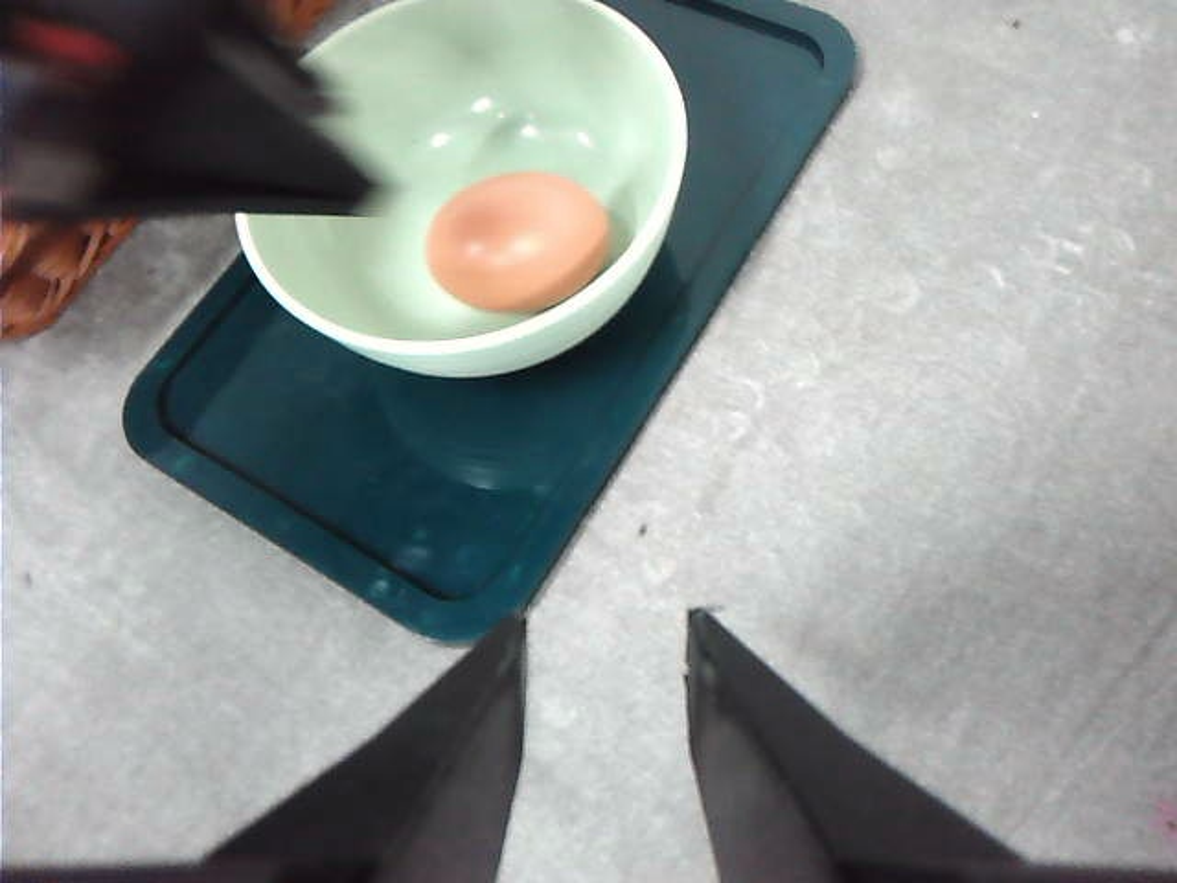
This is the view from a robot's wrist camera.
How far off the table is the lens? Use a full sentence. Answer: The camera is 9.9 inches above the table.
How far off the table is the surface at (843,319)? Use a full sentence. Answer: The surface at (843,319) is 0.0 inches above the table.
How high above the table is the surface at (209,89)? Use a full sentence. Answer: The surface at (209,89) is 5.0 inches above the table.
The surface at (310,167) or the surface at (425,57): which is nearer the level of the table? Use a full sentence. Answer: The one that's lower is the surface at (425,57).
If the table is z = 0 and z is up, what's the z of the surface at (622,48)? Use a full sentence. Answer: Measured up from the table, the surface at (622,48) is at 2.2 inches.
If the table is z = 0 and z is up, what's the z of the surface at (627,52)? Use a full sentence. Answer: Relative to the table, the height of the surface at (627,52) is 2.2 inches.
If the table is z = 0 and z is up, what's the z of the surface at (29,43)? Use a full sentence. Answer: Measured up from the table, the surface at (29,43) is at 5.9 inches.
